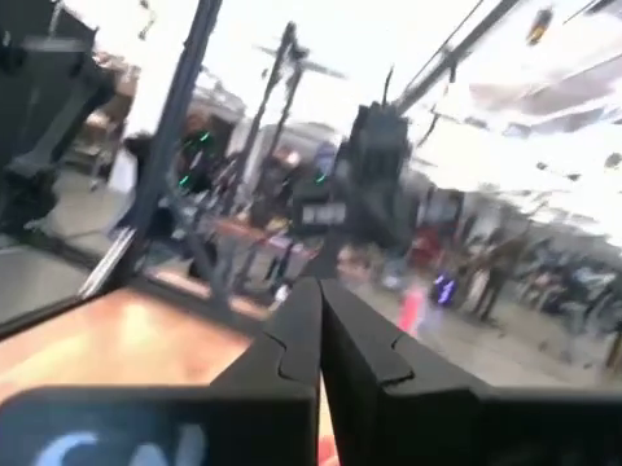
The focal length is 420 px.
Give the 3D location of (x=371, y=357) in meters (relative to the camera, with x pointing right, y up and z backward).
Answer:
(0.009, -0.019, -0.065)

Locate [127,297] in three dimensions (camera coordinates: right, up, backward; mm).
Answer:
(-330, -115, -725)

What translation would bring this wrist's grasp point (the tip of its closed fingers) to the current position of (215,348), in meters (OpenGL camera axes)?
(-0.155, -0.170, -0.560)

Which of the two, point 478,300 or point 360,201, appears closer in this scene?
point 360,201

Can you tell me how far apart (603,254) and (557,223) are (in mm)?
584

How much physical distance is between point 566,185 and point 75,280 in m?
5.141

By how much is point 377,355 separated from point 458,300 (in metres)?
5.102

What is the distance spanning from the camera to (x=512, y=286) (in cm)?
483.8

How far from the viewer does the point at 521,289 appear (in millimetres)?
4839

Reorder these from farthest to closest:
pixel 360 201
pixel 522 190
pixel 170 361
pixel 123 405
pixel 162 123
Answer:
1. pixel 522 190
2. pixel 162 123
3. pixel 170 361
4. pixel 360 201
5. pixel 123 405

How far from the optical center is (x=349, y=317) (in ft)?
0.262

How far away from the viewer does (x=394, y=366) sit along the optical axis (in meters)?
0.063

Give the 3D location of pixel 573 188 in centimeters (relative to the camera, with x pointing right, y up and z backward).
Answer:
(278.3, 47.8, -473.5)

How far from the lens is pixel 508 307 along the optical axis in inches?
191.29

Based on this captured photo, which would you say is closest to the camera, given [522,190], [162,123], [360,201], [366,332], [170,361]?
[366,332]

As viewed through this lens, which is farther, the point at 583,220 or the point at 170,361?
the point at 583,220

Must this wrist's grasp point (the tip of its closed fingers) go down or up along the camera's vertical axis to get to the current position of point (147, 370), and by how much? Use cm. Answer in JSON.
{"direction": "down", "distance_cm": 16.3}

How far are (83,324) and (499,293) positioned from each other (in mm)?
4934

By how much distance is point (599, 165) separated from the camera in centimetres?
470.9

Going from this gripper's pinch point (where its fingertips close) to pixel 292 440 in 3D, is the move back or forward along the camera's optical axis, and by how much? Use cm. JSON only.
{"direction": "back", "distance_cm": 7.3}

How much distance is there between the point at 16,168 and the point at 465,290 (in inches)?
187.20

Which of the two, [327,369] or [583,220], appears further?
[583,220]

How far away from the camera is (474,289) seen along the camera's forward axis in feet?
15.902

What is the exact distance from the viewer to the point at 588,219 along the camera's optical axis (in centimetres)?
476.0

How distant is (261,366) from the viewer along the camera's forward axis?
0.061m

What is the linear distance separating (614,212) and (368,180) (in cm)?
533.5

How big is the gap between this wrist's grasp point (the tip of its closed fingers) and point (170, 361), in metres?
0.535
